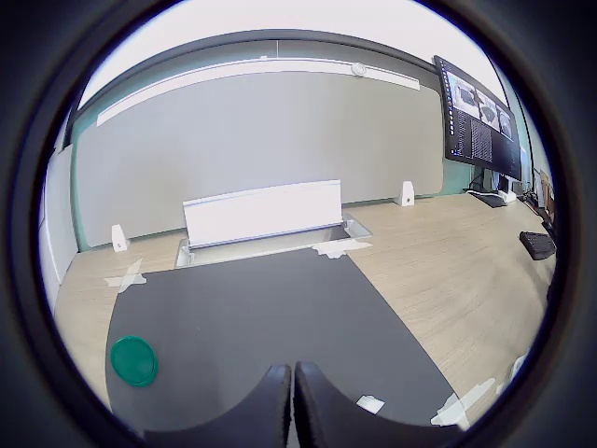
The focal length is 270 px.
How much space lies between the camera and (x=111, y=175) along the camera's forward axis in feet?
1.240

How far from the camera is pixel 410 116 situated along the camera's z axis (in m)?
0.513

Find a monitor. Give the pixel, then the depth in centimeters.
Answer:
[480, 118], 51.8 centimeters

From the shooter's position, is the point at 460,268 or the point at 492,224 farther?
the point at 492,224

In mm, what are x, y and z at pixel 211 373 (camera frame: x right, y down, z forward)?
(-90, 143, 208)

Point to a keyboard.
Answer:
[540, 245]

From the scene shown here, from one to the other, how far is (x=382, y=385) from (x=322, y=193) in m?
0.401

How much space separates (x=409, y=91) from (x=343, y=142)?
238mm

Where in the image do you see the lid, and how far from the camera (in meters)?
[133, 360], 0.191 meters

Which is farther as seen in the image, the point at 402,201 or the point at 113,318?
the point at 402,201

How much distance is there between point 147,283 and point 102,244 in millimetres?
259

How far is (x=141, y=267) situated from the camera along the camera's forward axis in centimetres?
38.6

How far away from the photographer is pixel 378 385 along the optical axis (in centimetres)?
19.1

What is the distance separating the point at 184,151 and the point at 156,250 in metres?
0.199

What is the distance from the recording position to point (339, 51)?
0.419m

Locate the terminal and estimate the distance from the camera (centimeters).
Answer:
(370, 404), 16.2 centimeters

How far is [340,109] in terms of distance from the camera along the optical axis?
47.0 cm

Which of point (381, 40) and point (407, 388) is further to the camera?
point (381, 40)

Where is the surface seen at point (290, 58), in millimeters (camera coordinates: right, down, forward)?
(-20, -338, 395)

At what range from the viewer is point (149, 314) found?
28.0 centimetres

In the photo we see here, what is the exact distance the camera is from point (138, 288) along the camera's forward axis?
1.075 feet
